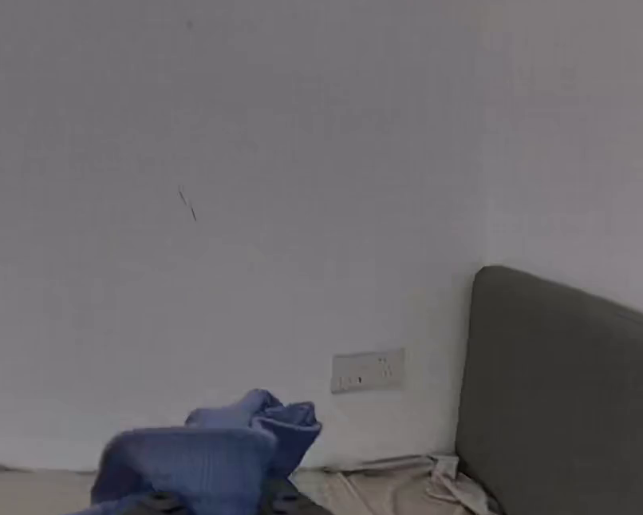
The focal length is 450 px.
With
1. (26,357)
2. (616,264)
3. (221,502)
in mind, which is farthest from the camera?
(26,357)

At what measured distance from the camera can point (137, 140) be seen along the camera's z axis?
0.850 m

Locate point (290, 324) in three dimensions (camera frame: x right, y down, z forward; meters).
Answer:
(-0.065, 0.146, 0.985)

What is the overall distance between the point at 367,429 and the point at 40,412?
2.626ft

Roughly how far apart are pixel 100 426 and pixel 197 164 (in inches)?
25.35

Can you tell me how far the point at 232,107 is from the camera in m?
0.886

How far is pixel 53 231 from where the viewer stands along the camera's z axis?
0.832m

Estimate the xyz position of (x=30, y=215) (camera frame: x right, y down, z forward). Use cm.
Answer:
(-60.2, -9.9, 81.5)

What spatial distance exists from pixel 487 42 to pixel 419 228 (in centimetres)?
47.6

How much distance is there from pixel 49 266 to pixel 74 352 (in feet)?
0.665

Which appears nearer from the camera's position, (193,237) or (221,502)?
(221,502)

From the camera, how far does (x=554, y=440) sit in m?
0.720

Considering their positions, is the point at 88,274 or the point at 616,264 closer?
the point at 616,264

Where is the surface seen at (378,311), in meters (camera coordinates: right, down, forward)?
(0.131, 0.121, 1.028)

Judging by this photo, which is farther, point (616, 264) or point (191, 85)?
point (191, 85)

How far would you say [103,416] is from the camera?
91.9cm

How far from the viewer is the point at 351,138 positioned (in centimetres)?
95.3

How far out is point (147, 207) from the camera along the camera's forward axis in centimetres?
87.6

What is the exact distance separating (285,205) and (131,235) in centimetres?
32.8

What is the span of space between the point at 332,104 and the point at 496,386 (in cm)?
68.5

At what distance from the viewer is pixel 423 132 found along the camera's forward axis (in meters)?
0.988

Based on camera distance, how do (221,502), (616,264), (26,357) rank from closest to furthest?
(221,502) < (616,264) < (26,357)

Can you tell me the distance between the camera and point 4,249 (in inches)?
31.88
